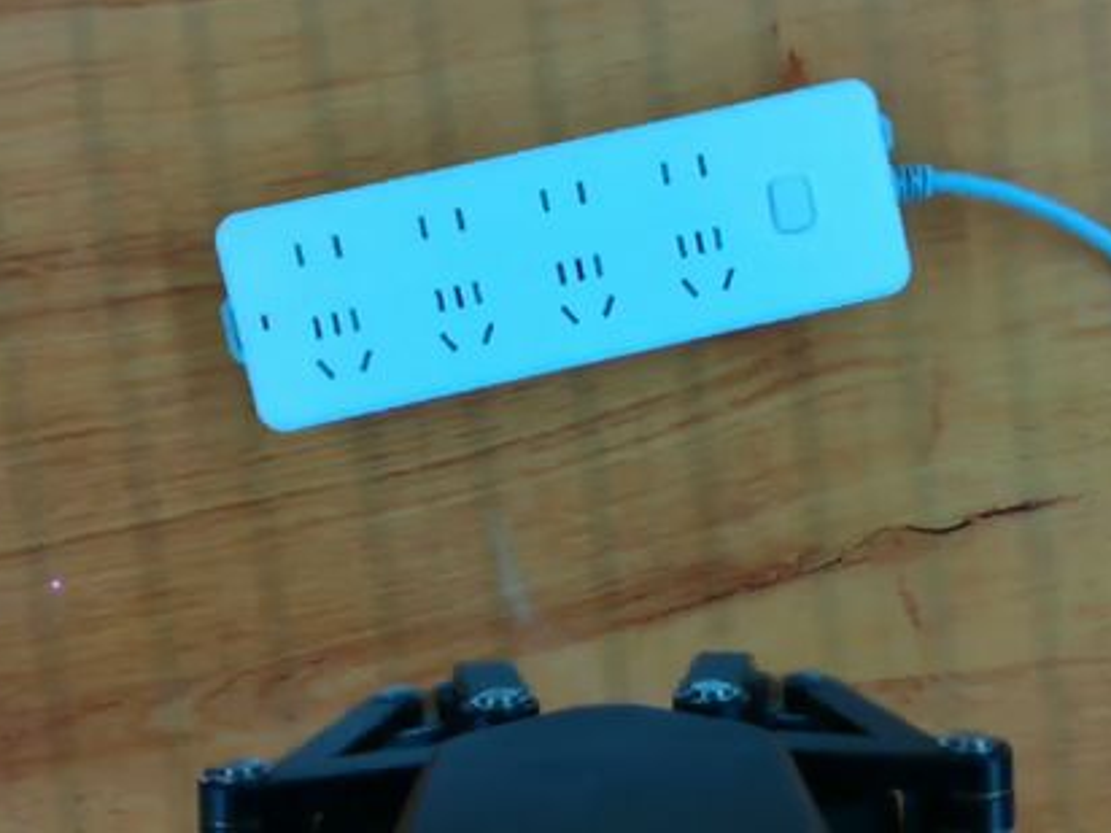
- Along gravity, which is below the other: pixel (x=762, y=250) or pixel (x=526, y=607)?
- pixel (x=526, y=607)
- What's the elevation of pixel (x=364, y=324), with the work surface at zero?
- 1.1 in
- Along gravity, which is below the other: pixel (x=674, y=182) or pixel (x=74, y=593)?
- pixel (x=74, y=593)
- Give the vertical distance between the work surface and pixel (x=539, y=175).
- 1.1 in
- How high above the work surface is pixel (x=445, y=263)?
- 1.1 in
